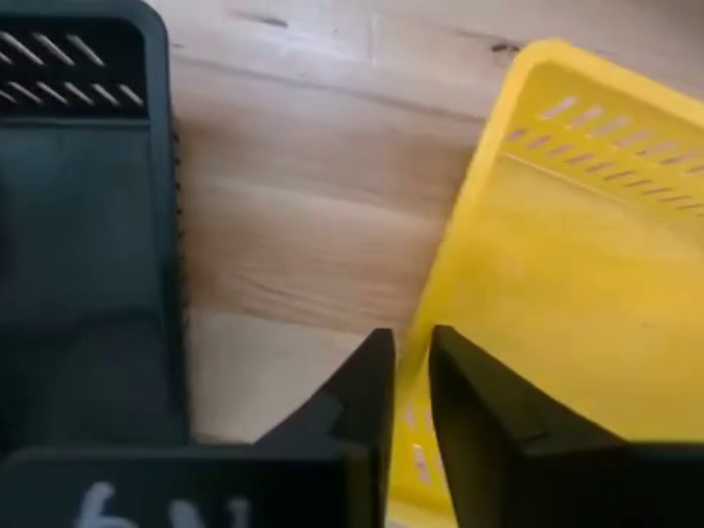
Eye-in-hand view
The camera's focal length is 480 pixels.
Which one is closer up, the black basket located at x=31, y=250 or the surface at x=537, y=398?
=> the surface at x=537, y=398
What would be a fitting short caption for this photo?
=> Gripper above two plastic baskets on wood
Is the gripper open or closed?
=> Slightly open
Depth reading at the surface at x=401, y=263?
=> 15.9cm
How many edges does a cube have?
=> Twelve edges
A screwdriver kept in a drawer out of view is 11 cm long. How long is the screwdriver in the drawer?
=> The screwdriver is 11 cm long.
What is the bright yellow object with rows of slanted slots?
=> It is a shallow plastic basket.
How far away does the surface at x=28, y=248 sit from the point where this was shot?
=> 15.0cm
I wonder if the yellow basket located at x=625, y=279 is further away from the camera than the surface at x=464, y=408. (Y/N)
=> Y
